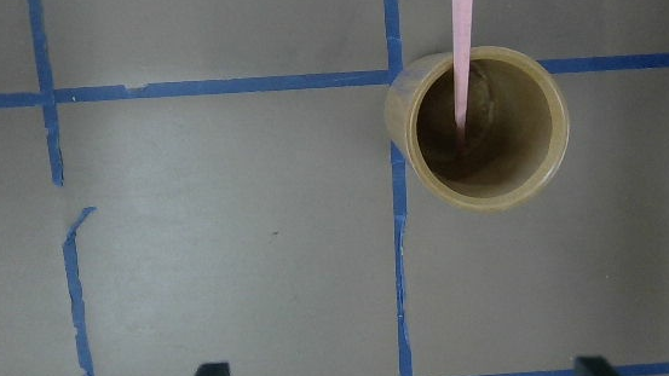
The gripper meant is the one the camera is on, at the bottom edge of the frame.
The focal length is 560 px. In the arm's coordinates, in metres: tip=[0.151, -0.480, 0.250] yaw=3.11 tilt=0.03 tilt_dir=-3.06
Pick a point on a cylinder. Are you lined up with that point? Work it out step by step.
Cylinder: at (482, 127)
Where the gripper would land: (365, 209)
Offset right in the image ≈ 0.081 m
Offset up in the image ≈ 0.059 m
Image right, in the arm's axes = (cos(yaw), sin(yaw)) = (cos(3.11), sin(3.11)) = (-1.000, 0.032)
Image up, in the arm's axes = (-sin(yaw), cos(yaw)) = (-0.032, -1.000)
Move = offset right × image right + offset up × image up = 0.081 × (-1.000, 0.032) + 0.059 × (-0.032, -1.000) = (-0.083, -0.056) m
Target = tip + move = (0.151, -0.480) + (-0.083, -0.056) = (0.068, -0.536) m
Distance to move = √((-0.083)² + (-0.056)²) = 0.100 m
Lined up (within 0.02 m)? 0.100 ≥ 0.02, so no
